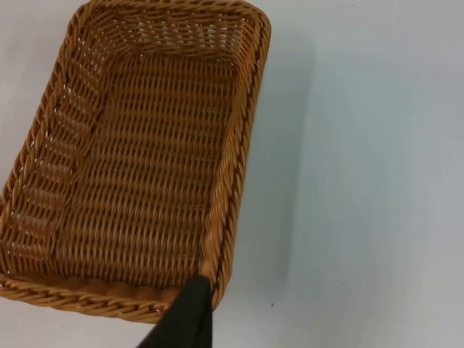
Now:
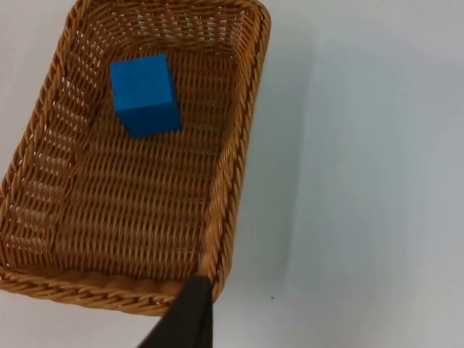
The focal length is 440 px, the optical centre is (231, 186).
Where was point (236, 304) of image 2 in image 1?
[237, 311]
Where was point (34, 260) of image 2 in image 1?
[35, 267]
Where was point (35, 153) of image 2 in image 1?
[36, 160]
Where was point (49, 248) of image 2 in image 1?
[50, 255]
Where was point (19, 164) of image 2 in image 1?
[21, 171]
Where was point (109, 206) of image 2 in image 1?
[109, 213]
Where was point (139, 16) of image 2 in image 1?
[140, 23]
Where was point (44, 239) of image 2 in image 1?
[45, 246]
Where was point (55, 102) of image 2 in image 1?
[56, 109]
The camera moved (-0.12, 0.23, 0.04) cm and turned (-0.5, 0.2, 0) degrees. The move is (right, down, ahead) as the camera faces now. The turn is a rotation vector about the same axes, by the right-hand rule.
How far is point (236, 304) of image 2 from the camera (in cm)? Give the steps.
Same point in image 1: (237, 311)
Lens distortion: small
Corrected for the turn = (237, 311) rotated by (0.5, -0.2, 0) degrees = (235, 307)
Parallax in y = 307 - 304 = 3 px, too small to triangulate
Estimated depth ≈ 37.5 cm
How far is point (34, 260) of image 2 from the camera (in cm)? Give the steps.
Same point in image 1: (35, 267)
Lens distortion: small
Corrected for the turn = (35, 267) rotated by (0.5, -0.2, 0) degrees = (33, 263)
Parallax in y = 263 - 260 = 3 px, too small to triangulate
Estimated depth ≈ 37.1 cm
